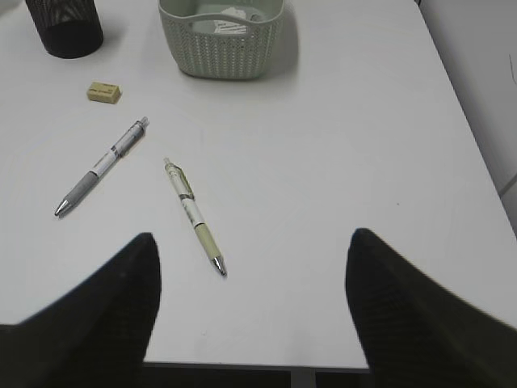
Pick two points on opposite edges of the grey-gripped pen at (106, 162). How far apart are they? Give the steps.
Actual size ≈ 14.5 cm
Endpoints: (56, 216), (147, 120)
Size in pixels = √((147 - 56)² + (216 - 120)²) = 132 px
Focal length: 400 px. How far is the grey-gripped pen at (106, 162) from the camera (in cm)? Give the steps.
Depth = focal length × actual size / size in pixels = 400 × 14.5 / 132 = 43.9 cm
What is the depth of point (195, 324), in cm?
32.7
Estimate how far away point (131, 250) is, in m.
0.103
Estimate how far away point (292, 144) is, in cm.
45.4
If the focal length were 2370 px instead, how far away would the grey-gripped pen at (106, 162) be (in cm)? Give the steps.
Depth = focal length × actual size / size in pixels = 2370 × 14.5 / 132 = 260.3 cm
